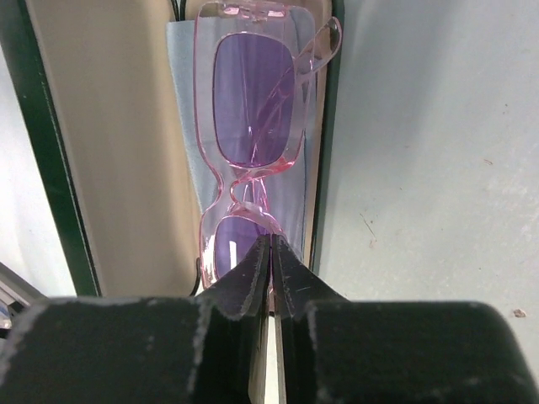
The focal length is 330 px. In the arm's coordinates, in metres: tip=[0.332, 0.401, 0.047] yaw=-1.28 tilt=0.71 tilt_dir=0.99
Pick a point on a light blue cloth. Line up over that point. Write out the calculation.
Light blue cloth: at (287, 188)
Going straight down, the gripper lands at: (282, 231)
Error right in the picture ~ 0.001 m
Error up in the picture ~ 0.022 m
Picture right, in the arm's axes = (cos(yaw), sin(yaw)) = (cos(-1.28), sin(-1.28)) = (0.287, -0.958)
Picture up, in the arm's axes = (-sin(yaw), cos(yaw)) = (0.958, 0.287)
Move = error right * picture right + error up * picture up = 0.001 * (0.287, -0.958) + 0.022 * (0.958, 0.287) = (0.021, 0.005) m
Goal = tip + move = (0.332, 0.401) + (0.021, 0.005) = (0.353, 0.406) m
Length of the move = sqrt(0.021**2 + 0.005**2) = 0.022 m
Lined up already (within 0.02 m)? 0.022 >= 0.02, so no
